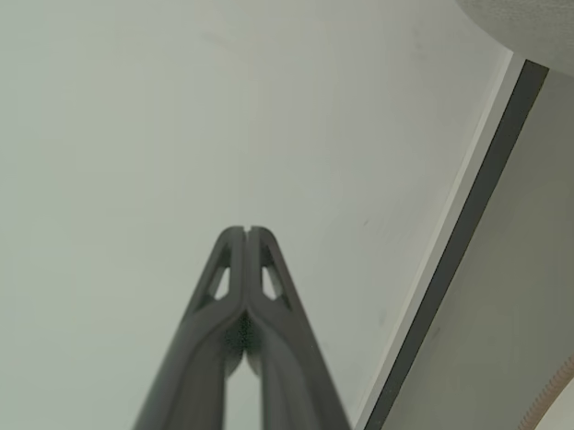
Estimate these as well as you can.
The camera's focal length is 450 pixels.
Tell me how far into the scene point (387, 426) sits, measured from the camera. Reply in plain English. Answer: About 102.2 centimetres.
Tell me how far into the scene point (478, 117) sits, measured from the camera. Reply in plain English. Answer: About 69.8 centimetres.
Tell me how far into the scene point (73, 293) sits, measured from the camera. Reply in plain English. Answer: About 74.5 centimetres.
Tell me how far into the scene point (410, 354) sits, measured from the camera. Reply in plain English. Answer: About 93.1 centimetres.
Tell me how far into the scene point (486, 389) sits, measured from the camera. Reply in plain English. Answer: About 73.7 centimetres.
